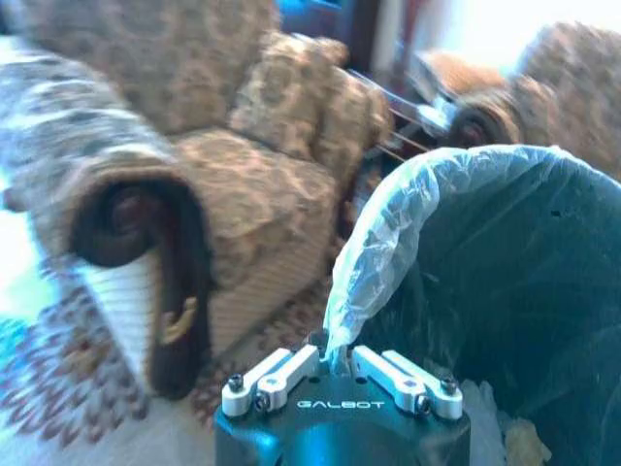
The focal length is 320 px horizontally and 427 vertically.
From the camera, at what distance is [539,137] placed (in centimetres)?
140.6

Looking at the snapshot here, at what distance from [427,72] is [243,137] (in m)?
1.247

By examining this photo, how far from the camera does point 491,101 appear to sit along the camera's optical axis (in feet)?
4.651

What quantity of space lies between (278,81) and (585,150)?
61.33 inches

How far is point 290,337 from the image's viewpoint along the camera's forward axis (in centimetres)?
126.2

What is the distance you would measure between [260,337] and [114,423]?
50.6cm

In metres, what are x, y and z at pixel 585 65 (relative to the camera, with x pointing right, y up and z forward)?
(1.364, 0.639, 1.576)

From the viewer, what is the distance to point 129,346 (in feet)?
2.924

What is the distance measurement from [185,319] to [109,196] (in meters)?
0.342

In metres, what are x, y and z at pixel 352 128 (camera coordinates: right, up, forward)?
(0.148, 0.310, 1.224)

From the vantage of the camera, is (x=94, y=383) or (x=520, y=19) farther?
(x=520, y=19)

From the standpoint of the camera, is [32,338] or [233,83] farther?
[233,83]

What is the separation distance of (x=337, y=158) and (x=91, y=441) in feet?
3.442

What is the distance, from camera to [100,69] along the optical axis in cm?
105.3

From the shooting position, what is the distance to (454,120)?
147.9 cm

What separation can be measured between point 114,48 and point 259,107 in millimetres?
517

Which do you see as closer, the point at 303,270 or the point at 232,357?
the point at 232,357

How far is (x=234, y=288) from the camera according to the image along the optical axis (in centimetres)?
99.2

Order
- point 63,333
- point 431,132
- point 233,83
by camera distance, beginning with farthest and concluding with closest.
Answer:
1. point 431,132
2. point 233,83
3. point 63,333

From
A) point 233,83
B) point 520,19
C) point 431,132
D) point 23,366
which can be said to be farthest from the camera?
point 520,19

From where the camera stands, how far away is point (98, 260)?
0.649 metres

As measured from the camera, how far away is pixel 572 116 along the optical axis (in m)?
1.613

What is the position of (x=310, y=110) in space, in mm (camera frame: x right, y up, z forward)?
(-14, 369, 1240)
